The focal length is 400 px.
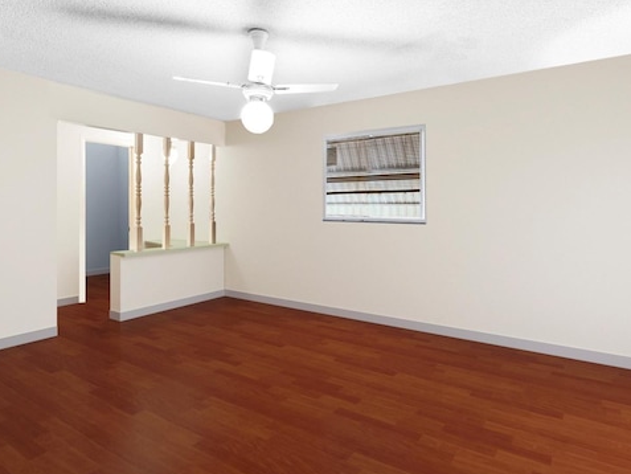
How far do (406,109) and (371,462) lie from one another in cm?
345

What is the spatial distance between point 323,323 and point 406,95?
2698 mm

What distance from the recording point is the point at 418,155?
431 centimetres

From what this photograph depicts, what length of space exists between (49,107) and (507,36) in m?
4.22

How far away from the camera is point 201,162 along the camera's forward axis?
6.09 metres

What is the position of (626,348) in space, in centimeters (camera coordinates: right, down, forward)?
(258, 92, 333)

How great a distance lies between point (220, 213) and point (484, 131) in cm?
382

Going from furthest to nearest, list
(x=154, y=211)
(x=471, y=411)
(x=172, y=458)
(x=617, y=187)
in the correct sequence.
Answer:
(x=154, y=211)
(x=617, y=187)
(x=471, y=411)
(x=172, y=458)

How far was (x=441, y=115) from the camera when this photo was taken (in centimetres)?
411

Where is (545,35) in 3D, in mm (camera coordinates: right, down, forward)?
(1654, -1449, 2828)

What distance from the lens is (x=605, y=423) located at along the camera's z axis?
249cm

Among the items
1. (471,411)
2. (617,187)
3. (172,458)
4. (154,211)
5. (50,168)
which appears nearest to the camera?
(172,458)

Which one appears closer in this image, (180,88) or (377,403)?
(377,403)

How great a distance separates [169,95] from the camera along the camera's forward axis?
4.51m

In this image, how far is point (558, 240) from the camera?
11.6 ft

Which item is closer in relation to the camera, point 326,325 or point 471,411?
point 471,411

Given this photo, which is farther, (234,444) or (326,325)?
(326,325)

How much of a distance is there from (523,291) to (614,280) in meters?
0.71

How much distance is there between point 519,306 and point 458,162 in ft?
4.94

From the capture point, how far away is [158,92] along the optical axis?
14.3 feet

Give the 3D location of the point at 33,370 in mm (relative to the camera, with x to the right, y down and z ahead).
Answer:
(-2255, 1062, 3304)

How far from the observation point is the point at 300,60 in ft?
10.9

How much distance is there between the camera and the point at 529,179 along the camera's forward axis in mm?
3649
